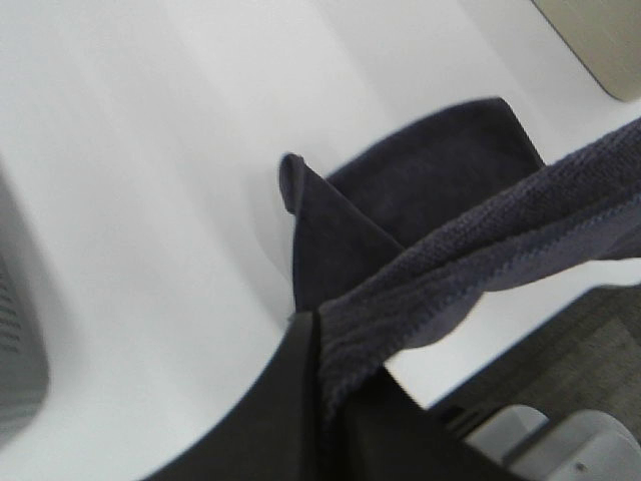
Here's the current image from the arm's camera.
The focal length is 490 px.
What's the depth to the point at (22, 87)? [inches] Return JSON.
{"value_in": 18.4}
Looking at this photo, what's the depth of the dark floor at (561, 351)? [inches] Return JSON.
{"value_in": 50.3}
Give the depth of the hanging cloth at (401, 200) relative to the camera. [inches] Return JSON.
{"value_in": 18.6}
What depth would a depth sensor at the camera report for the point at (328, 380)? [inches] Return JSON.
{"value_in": 3.6}
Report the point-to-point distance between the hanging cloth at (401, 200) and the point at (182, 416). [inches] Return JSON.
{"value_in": 10.5}
